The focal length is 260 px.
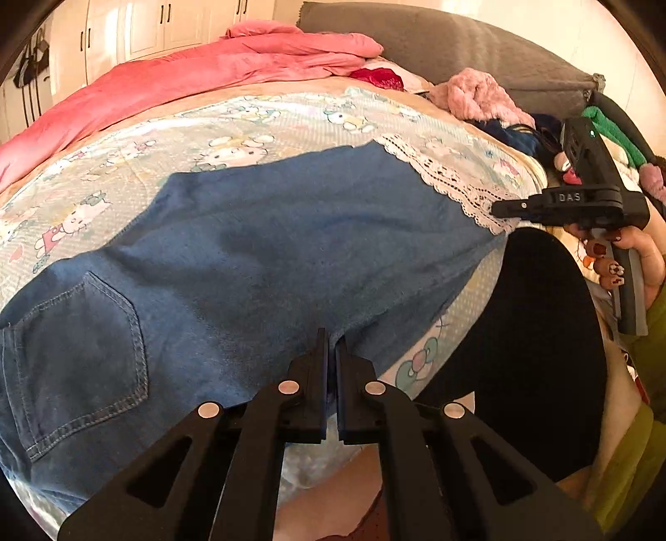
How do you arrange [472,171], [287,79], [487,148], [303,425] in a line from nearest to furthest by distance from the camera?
[303,425]
[472,171]
[487,148]
[287,79]

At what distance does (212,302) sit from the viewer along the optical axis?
132 mm

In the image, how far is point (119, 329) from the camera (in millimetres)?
111

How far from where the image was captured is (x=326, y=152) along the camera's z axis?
0.26m

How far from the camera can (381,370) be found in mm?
144

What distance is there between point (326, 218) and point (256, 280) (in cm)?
7.1

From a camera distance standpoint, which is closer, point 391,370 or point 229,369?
point 229,369

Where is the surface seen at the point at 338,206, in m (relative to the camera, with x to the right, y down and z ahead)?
(0.006, -0.052, 0.191)

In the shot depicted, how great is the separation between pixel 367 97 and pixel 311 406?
0.73 m

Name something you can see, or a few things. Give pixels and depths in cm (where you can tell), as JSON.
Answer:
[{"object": "white lace hem", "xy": [450, 183]}, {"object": "back pocket", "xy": [83, 333]}, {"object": "grey headboard", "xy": [437, 45]}, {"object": "cartoon-cat bedsheet", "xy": [291, 116], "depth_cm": 39.2}, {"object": "black-clad leg", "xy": [541, 312]}, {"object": "pink quilt", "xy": [207, 70], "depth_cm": 51.7}]

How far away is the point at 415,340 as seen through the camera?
0.528 feet

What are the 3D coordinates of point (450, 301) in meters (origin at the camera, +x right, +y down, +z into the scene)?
(0.093, 0.021, 0.183)

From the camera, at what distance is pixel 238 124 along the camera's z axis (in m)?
0.35

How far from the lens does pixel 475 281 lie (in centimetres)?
20.8

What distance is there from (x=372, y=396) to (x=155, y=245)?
0.16 meters

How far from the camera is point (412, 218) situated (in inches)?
7.96

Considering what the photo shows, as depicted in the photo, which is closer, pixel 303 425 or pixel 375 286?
pixel 303 425

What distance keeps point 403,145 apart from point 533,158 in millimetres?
726
